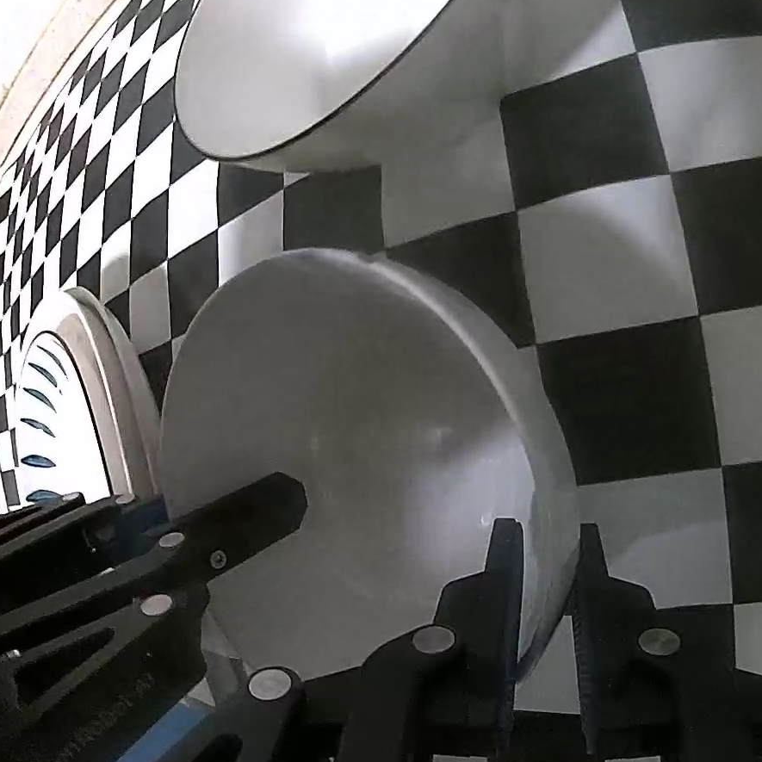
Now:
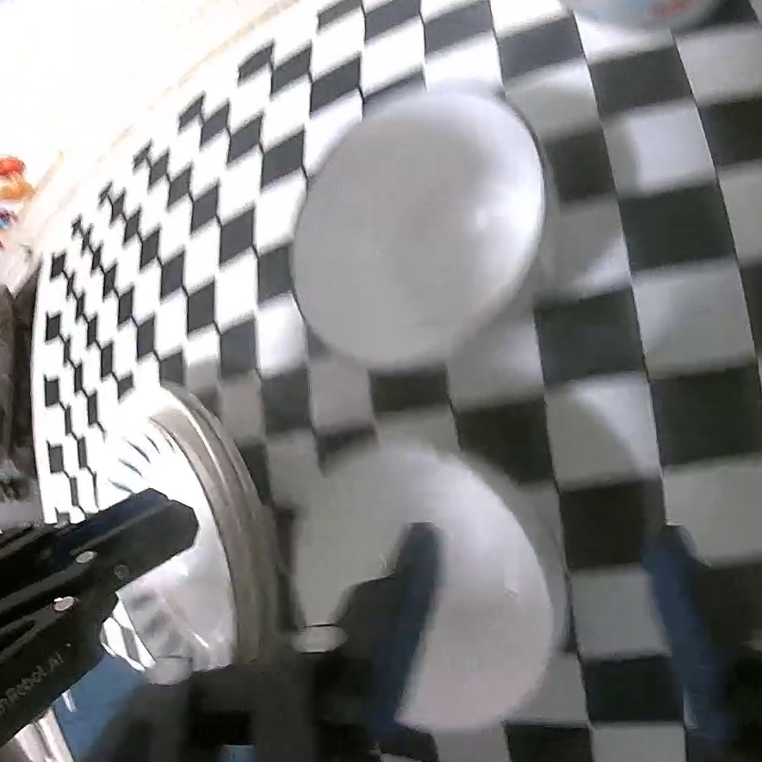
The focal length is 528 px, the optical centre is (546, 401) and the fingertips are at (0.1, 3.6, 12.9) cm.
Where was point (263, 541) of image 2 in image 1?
[150, 458]
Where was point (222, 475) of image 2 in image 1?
[106, 377]
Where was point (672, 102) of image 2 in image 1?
out of view
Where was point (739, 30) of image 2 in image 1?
out of view
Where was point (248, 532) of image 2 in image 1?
[132, 448]
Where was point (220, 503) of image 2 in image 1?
[105, 413]
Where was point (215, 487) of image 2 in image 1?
[102, 395]
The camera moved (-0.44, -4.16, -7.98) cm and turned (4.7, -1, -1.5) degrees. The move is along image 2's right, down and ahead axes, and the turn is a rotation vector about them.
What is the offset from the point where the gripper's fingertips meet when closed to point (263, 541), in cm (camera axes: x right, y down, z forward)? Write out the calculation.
In image 1: (150, 458)
Lens distortion: too large to triangulate
Depth ≈ 28.1 cm
Right of the camera ≈ -17.3 cm
Down from the camera ≈ 8.6 cm
Offset = (right, down, depth) - fingertips = (-17.3, 8.6, 28.1) - (0.1, 3.6, 12.9) = (-17.4, 5.0, 15.2) cm
Between the fingers? no
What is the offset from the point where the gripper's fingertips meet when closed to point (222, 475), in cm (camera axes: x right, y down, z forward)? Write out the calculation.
In image 1: (106, 377)
Lens distortion: too large to triangulate
Depth ≈ 27.1 cm
Right of the camera ≈ -19.4 cm
Down from the camera ≈ 4.5 cm
Offset = (right, down, depth) - fingertips = (-19.4, 4.5, 27.1) - (0.1, 3.6, 12.9) = (-19.5, 0.9, 14.2) cm
Between the fingers? no
